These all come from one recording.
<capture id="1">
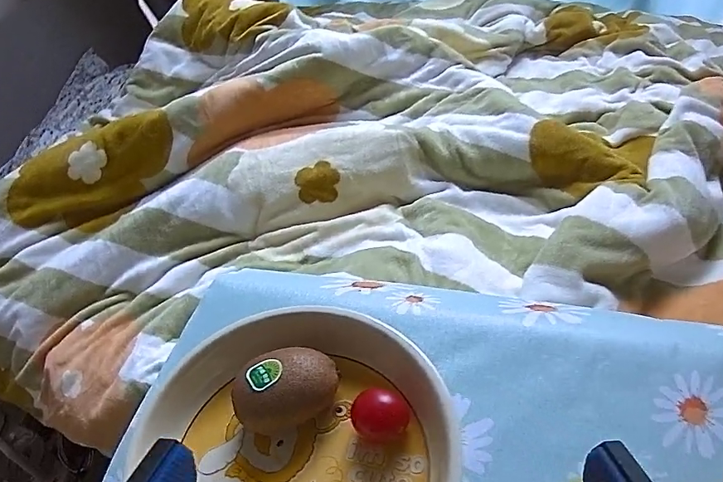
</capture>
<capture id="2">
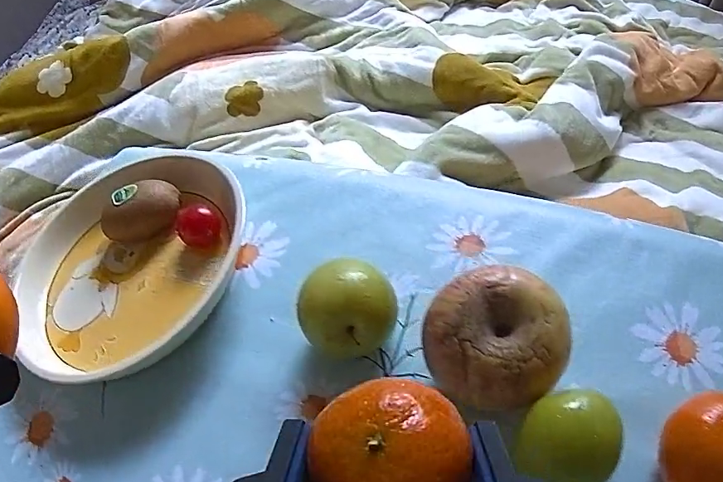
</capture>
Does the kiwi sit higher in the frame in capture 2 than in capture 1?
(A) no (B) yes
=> B
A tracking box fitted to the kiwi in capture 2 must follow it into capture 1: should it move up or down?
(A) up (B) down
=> B
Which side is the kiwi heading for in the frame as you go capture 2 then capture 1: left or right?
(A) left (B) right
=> B
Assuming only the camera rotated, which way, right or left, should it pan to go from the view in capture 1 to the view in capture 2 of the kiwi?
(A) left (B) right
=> B
